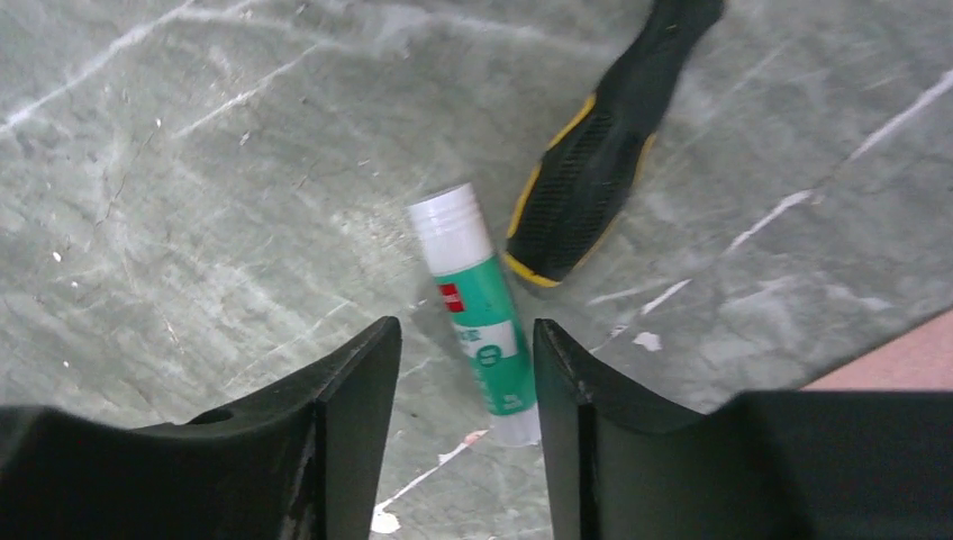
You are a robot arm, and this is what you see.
### From the tips of the fingers, how far is it to the small white cap at column 445, row 216? No need to be exact.
approximately 4 centimetres

### From the tips of the fingers, how far is it to the black-and-yellow screwdriver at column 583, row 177? No need to be exact.
approximately 6 centimetres

### distance camera the glue stick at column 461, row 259
No need to be exact.
approximately 14 centimetres

